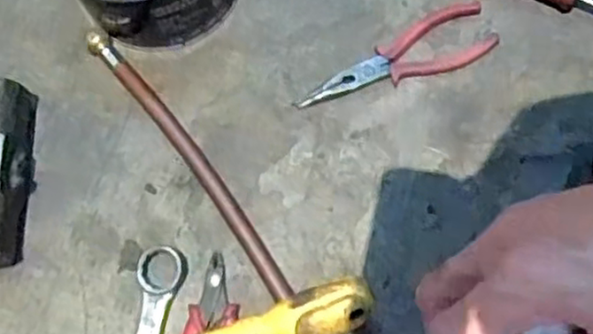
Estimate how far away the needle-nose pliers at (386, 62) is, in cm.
52.3
